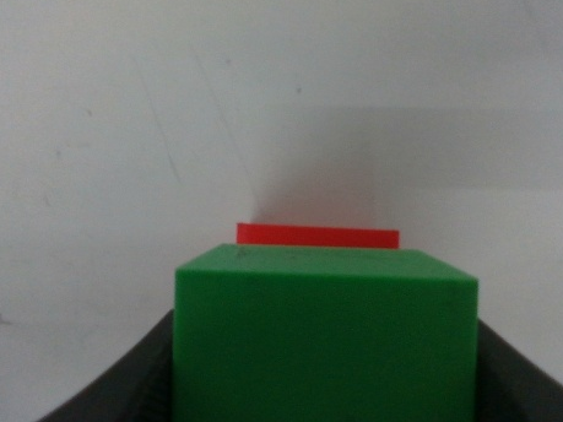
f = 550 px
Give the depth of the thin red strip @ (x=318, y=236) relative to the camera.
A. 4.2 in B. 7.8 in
B

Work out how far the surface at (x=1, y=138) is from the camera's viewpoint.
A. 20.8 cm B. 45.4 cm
A

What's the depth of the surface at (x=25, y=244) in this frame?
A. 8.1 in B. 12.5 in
A

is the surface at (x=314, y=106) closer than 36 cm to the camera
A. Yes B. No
A

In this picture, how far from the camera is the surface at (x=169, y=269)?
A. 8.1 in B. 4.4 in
A

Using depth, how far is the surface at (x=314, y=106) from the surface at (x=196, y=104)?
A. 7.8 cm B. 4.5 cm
B

